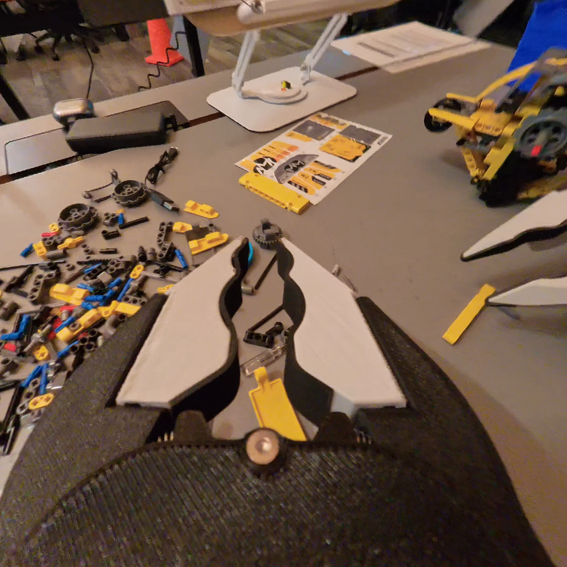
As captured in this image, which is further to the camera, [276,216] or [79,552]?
[276,216]

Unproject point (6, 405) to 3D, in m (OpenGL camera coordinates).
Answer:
(-0.196, -0.085, -0.190)

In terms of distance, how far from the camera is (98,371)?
68 millimetres

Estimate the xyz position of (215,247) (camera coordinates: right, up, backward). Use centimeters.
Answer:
(-6.9, 3.7, -27.5)

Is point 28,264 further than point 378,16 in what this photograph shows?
No

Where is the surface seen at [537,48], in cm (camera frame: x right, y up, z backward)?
(38.6, 36.1, -43.3)

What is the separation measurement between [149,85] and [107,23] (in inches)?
103.24

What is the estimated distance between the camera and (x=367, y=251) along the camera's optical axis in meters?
0.277

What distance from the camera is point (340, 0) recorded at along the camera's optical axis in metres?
0.317

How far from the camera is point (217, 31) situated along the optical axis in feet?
0.955

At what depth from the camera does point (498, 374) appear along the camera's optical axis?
0.700 ft

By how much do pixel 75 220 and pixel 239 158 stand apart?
0.678 ft

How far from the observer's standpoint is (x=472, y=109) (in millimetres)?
283

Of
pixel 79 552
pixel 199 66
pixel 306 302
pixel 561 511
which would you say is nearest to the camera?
pixel 79 552

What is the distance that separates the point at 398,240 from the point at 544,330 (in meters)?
0.130

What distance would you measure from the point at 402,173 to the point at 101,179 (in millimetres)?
377

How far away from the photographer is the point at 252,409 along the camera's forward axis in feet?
0.640

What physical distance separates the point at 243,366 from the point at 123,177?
29.4cm

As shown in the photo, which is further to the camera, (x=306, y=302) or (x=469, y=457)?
(x=306, y=302)

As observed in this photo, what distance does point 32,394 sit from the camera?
0.634 feet

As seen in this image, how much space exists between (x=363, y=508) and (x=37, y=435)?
63 mm

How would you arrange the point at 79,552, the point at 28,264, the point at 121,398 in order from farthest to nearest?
the point at 28,264
the point at 121,398
the point at 79,552

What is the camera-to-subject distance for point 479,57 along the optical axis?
567mm
